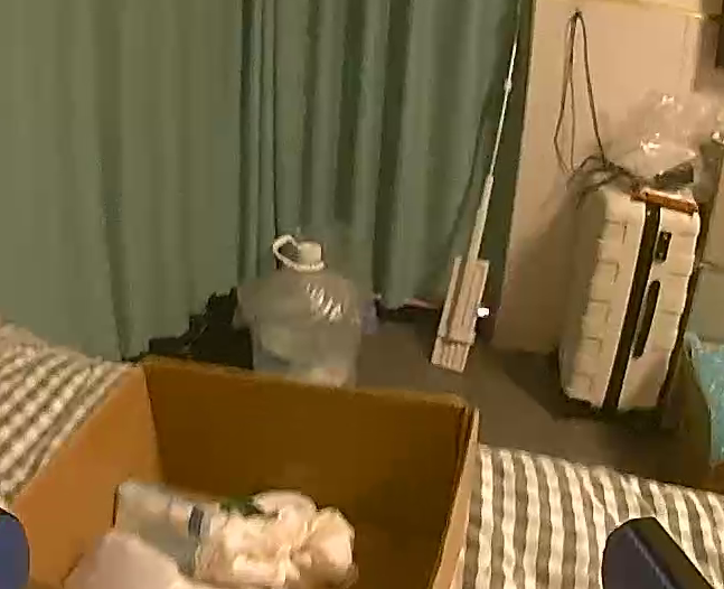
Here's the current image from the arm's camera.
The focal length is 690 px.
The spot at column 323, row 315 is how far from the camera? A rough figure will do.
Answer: 6 feet
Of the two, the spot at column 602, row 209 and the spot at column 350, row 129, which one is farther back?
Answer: The spot at column 350, row 129
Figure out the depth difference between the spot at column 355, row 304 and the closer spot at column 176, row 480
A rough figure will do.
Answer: 4 feet
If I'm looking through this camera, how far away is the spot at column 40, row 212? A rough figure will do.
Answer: 5 feet
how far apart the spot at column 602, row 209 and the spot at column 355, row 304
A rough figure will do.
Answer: 2 feet
